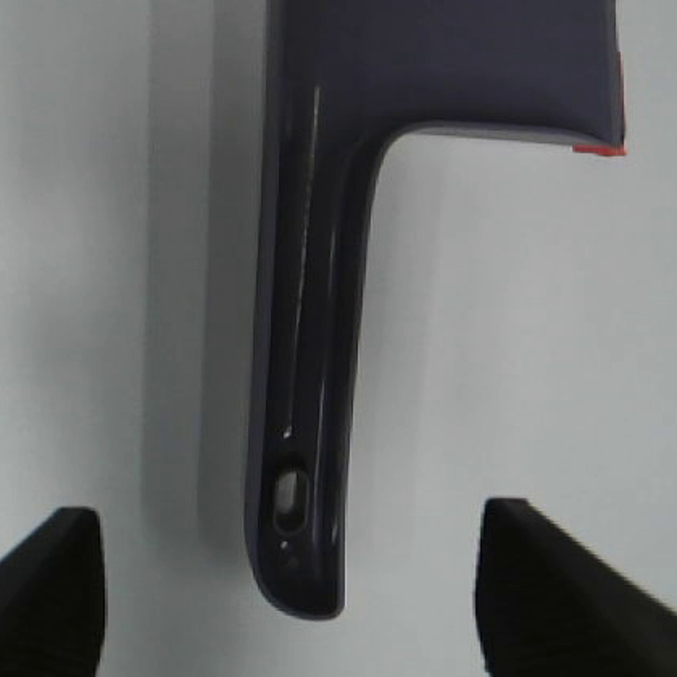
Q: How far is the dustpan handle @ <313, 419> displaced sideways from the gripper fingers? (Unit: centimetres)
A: Right by 1.1cm.
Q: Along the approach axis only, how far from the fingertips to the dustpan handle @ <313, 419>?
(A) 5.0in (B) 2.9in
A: A
